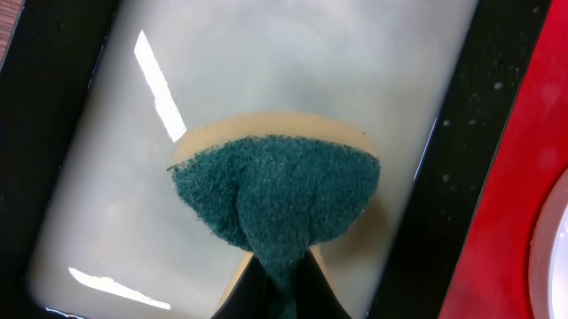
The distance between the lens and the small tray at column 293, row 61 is 14.7 cm.
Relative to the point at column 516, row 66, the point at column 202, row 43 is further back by 2.7 cm.
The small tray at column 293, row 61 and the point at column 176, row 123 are 6.7 cm apart.
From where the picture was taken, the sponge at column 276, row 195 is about 7.6 cm away.
